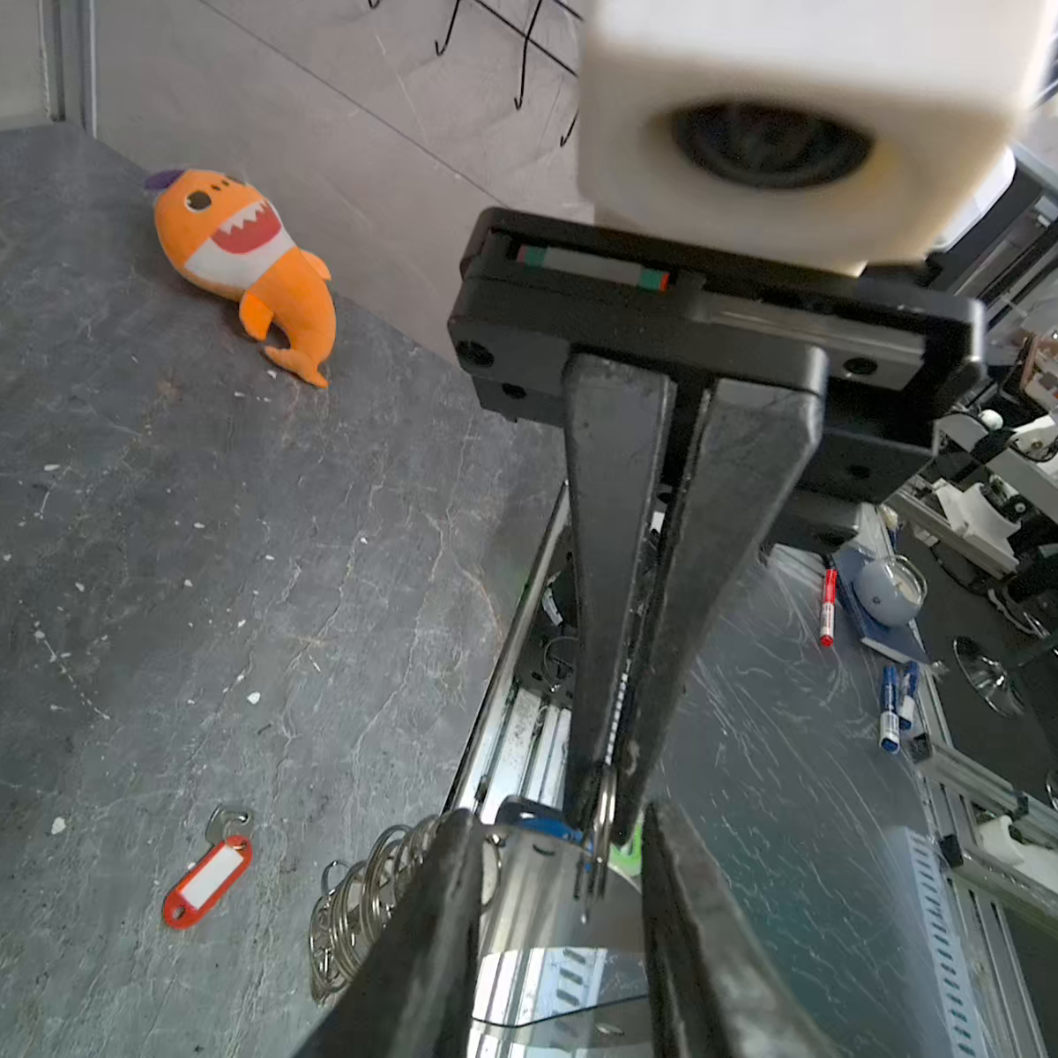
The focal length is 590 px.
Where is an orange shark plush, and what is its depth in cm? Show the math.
Pixel: (233, 251)
Opposite edges: (223, 297), (286, 231)
Span in pixels = √((286 − 223)² + (297 − 231)²) = 91 px
Physical span ≈ 9.0 cm
Depth = focal length × physical span / span in pixels = 590 × 9.0 / 91 = 58.4 cm
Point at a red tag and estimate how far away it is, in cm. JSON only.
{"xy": [191, 897], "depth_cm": 32.7}
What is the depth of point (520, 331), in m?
0.11
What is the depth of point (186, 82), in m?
0.70
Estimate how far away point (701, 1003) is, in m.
0.06
